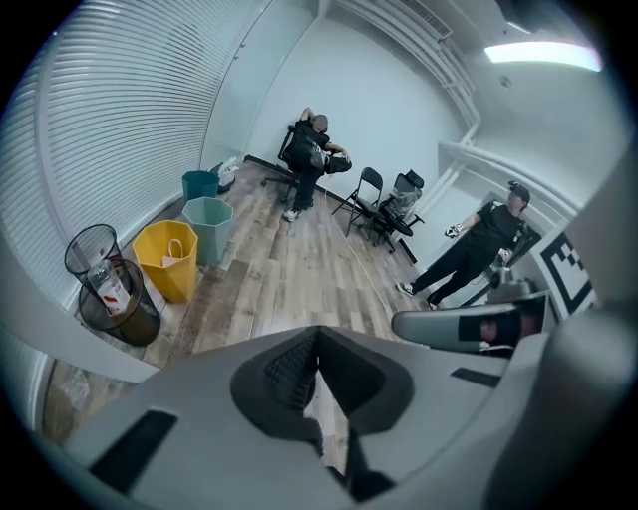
Operator: What's the depth to the spot at pixel 221,233?
a) 0.40 meters b) 0.59 meters c) 0.27 meters d) 0.18 meters
Robot: b
Operator: Are the camera and the spot at pixel 368,216 separated by more than 1.6 meters?
a) No b) Yes
Robot: b
Operator: Which is at a greater distance from the camera, the spot at pixel 286,309 or the spot at pixel 352,174?
a) the spot at pixel 286,309 b) the spot at pixel 352,174
Robot: b
Operator: Determine whether the spot at pixel 427,231 or the spot at pixel 203,304 is closer to the camera.
a) the spot at pixel 427,231 b) the spot at pixel 203,304
Robot: b
Operator: Distance of the spot at pixel 368,216 relative to the spot at pixel 427,231?
a) 1.14 meters b) 2.02 meters c) 3.59 meters
Robot: a
Operator: How far off is the spot at pixel 278,214 from whoever took this picture?
a) 1.35 meters b) 0.69 meters
Robot: a
